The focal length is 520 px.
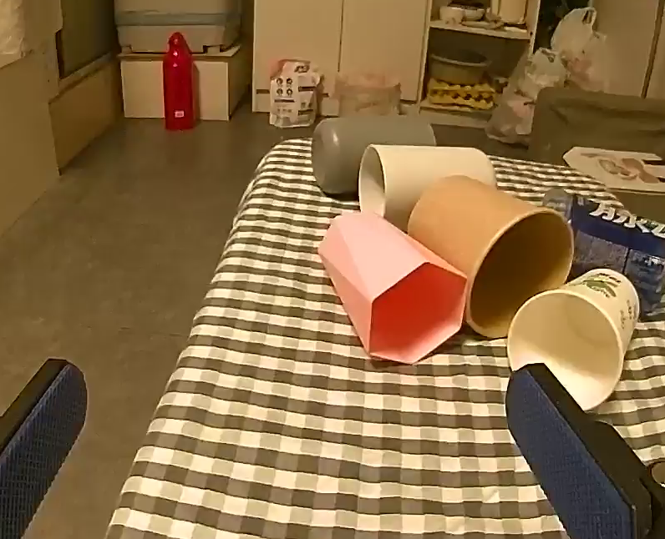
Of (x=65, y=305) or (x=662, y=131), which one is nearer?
(x=65, y=305)

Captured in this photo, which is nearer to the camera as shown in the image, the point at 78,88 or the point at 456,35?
the point at 78,88

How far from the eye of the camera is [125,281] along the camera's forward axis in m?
1.11

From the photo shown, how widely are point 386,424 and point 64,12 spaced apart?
5.742 feet

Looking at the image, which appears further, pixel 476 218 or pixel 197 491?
pixel 476 218

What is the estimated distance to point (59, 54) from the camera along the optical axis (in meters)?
1.44

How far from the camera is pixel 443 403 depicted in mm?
270

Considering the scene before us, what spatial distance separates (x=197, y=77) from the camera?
73.63 inches

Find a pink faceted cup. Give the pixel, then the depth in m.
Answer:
(388,288), 0.261 m

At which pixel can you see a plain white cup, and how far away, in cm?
[418, 180], 37.3 cm

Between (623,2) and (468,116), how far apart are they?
0.85 metres

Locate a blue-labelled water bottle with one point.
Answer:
[622,246]

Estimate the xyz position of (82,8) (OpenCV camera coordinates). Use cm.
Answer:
(-89.6, -92.9, 151.7)

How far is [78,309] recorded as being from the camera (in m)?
1.02

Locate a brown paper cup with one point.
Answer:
(496, 249)

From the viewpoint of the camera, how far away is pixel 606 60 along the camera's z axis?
179.0 centimetres

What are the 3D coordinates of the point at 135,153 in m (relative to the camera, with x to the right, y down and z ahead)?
(-0.692, -0.401, 1.684)

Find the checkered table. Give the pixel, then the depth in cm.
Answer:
(355, 525), 20.7 cm

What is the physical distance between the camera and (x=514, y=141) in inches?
76.32

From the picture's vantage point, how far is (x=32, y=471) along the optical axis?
7.8 centimetres

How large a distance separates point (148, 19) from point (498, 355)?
1945 millimetres

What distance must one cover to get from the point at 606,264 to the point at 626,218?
42 mm

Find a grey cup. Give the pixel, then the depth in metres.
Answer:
(355, 146), 0.425 metres
